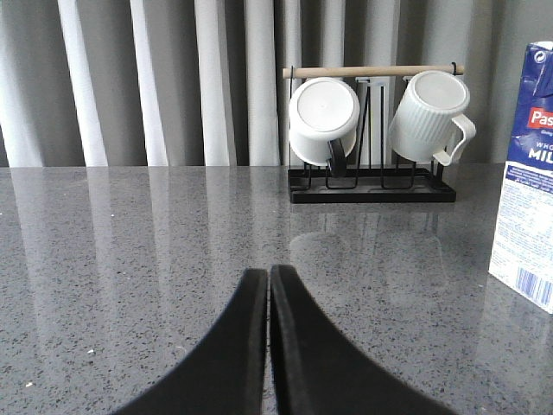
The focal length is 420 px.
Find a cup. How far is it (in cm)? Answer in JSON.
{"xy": [436, 97], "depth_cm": 51.6}
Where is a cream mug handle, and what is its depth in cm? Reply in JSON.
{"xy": [461, 121], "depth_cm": 50.4}
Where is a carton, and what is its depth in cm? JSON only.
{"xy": [521, 263], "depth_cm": 35.3}
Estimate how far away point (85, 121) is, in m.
0.755
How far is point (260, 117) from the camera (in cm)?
74.1
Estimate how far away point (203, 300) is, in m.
0.355
